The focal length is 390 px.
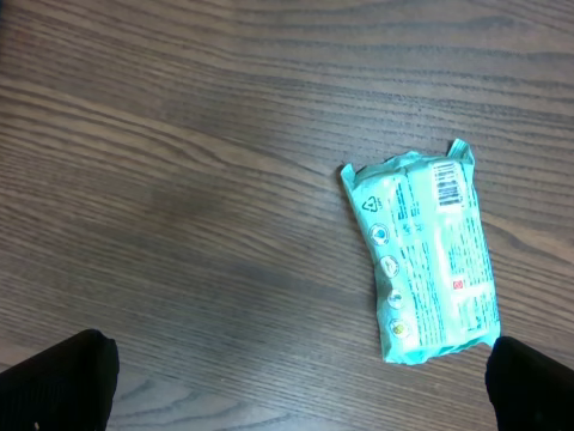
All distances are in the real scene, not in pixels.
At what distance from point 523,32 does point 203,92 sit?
200 mm

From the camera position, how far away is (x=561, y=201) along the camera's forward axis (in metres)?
0.245

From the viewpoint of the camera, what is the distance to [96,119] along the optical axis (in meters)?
0.238

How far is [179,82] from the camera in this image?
0.774 feet

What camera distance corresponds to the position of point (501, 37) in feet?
0.769

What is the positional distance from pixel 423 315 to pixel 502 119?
0.132 metres

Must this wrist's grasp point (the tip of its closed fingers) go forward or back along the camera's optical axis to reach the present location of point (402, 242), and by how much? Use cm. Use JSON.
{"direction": "forward", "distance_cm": 12.7}

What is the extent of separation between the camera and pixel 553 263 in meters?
0.249

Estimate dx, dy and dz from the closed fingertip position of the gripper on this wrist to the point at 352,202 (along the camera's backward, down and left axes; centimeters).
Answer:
(-13.2, -4.1, -3.6)

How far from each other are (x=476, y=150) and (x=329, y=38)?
0.377 ft

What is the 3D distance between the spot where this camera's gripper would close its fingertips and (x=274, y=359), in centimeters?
17.1

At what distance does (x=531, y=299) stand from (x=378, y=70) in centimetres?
18.1

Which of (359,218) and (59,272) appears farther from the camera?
(59,272)

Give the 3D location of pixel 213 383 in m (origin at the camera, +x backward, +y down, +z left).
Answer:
(-0.256, 0.111, 0.048)

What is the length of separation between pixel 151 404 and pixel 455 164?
245 millimetres

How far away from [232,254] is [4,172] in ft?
0.484

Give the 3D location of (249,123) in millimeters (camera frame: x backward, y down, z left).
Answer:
(-239, -56, 23)

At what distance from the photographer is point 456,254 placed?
0.223 m

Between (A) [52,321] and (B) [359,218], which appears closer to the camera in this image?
(B) [359,218]

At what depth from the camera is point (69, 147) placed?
0.239 meters

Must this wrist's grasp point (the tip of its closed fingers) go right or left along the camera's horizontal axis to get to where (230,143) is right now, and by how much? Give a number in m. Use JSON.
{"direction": "left", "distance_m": 0.037}

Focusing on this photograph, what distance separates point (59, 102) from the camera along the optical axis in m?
0.236

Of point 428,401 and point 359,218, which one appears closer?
point 359,218

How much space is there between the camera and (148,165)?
0.790ft

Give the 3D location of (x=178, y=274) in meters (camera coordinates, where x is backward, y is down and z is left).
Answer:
(-0.249, 0.038, 0.068)
